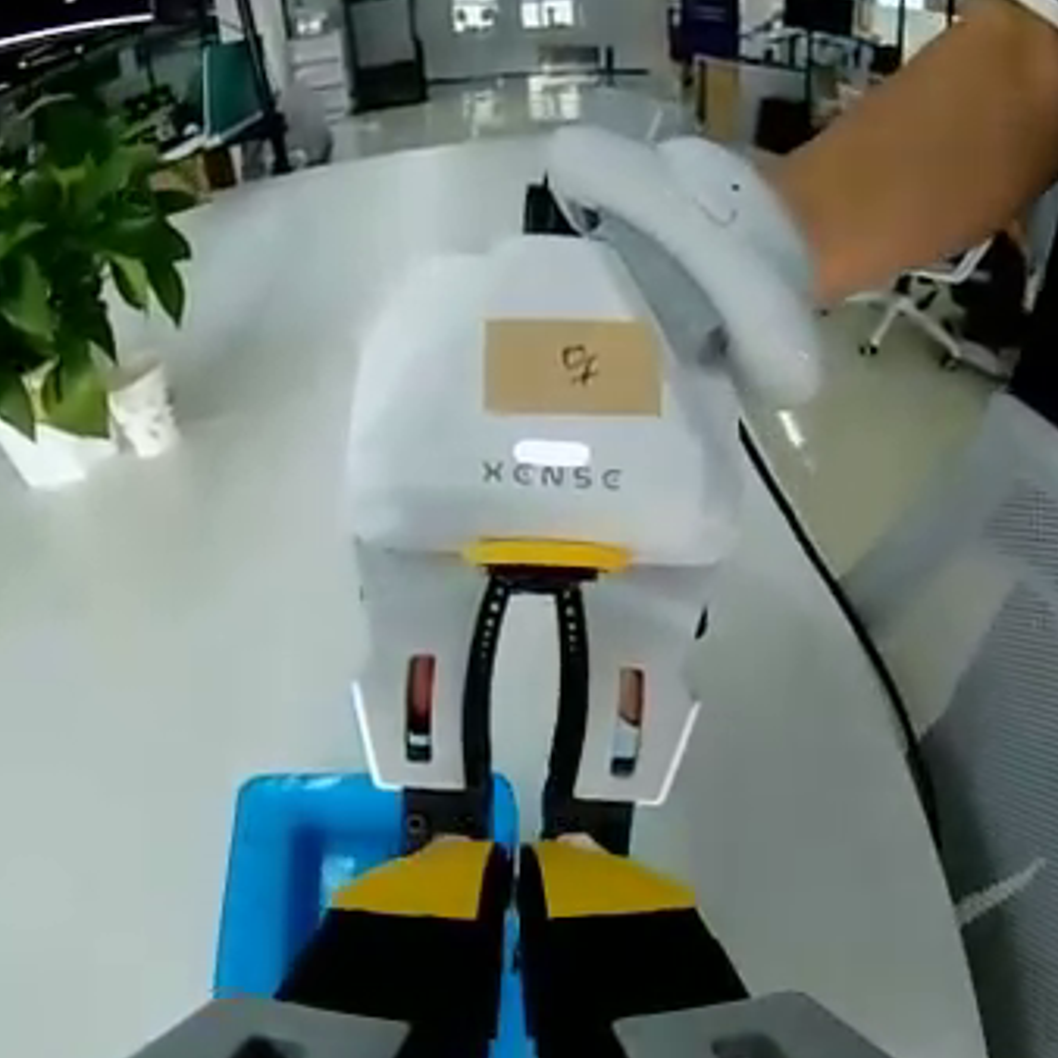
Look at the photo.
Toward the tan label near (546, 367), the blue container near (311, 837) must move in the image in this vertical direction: up.
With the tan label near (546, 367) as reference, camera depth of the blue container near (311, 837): farther.
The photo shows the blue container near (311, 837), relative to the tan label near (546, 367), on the left.
